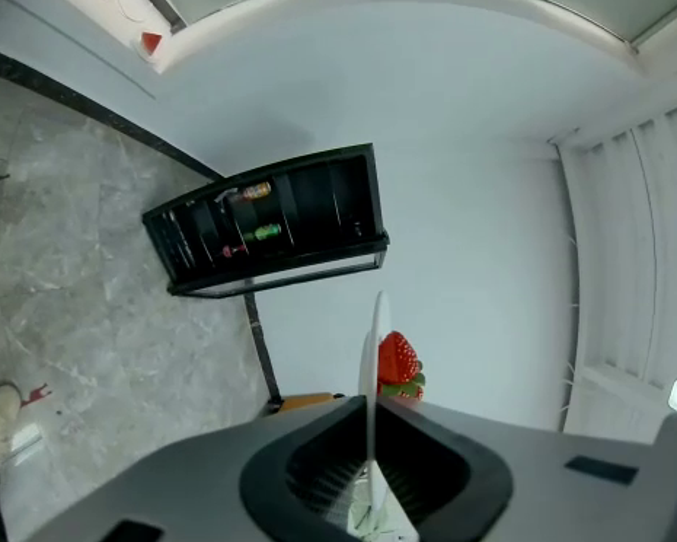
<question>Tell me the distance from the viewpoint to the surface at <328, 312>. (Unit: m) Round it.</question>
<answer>1.5 metres.</answer>
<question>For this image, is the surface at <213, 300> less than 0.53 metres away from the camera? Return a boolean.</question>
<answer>False</answer>
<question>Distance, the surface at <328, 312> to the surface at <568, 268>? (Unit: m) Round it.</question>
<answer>2.0 metres.</answer>
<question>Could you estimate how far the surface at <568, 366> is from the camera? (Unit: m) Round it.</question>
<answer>1.2 metres.</answer>
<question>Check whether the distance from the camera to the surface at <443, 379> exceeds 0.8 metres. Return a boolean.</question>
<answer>True</answer>
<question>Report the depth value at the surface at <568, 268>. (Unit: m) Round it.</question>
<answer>1.2 metres.</answer>
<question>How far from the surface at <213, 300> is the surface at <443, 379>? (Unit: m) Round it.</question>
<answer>1.7 metres.</answer>
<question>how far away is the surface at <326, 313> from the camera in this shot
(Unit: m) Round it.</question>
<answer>1.5 metres.</answer>
